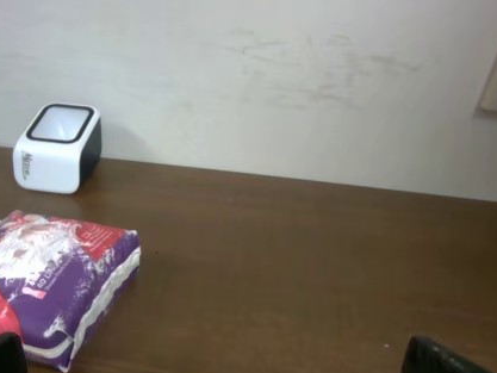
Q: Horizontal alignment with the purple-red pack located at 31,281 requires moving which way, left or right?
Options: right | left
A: left
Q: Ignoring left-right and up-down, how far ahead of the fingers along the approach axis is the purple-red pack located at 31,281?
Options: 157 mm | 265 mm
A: 157 mm
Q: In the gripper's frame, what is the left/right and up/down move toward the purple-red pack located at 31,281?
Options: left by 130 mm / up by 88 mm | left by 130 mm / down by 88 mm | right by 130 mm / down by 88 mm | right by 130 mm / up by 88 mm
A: left by 130 mm / down by 88 mm
